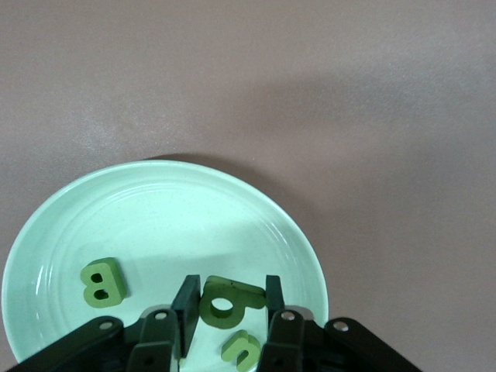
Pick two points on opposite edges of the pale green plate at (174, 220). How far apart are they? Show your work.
Real size ≈ 17.6 cm
Edges: (6, 269), (303, 234)
Size in the image = √((303 - 6)² + (269 - 234)²) = 299 px
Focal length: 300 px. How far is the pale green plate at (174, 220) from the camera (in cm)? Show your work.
Depth = focal length × real size / size in the image = 300 × 17.6 / 299 = 17.7 cm
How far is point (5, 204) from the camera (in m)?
0.196
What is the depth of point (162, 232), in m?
0.198
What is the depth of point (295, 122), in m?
0.189
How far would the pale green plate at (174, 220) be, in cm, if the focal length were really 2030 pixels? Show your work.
Depth = focal length × real size / size in the image = 2030 × 17.6 / 299 = 119.5 cm
